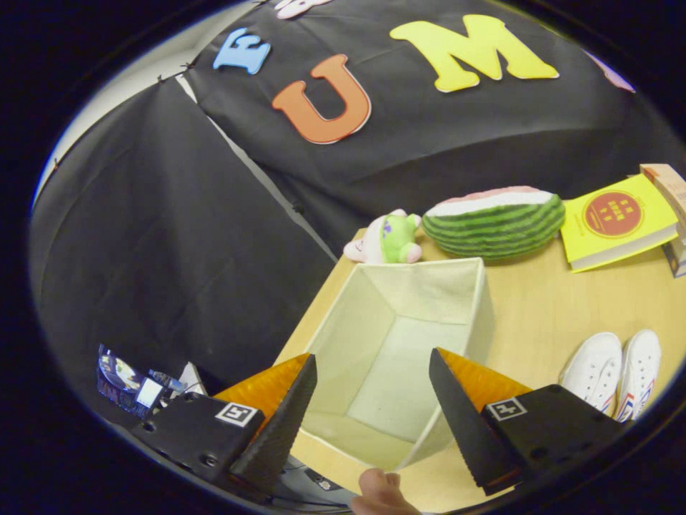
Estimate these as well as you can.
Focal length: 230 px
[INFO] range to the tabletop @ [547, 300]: 25 centimetres
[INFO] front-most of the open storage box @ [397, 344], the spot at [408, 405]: The spot at [408, 405]
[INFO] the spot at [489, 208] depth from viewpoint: 31 centimetres
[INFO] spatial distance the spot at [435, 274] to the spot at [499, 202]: 19 centimetres
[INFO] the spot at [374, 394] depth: 30 centimetres
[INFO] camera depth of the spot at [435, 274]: 26 centimetres
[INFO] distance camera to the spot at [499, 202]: 30 centimetres
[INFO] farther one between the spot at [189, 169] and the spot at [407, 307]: The spot at [189, 169]
